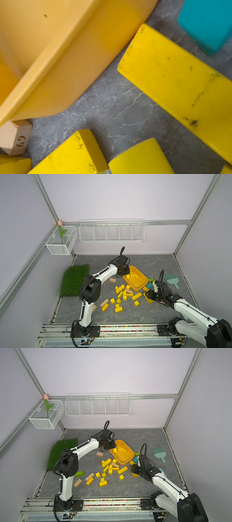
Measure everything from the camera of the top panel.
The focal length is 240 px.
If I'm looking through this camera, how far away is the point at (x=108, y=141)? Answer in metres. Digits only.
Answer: 0.160
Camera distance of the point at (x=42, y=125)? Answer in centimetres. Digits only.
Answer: 19.0
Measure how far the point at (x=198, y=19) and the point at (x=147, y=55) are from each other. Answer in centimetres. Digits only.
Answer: 3.1
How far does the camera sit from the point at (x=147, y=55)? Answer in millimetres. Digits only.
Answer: 135
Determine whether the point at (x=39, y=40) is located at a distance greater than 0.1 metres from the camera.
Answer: yes
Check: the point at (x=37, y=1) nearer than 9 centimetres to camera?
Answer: no
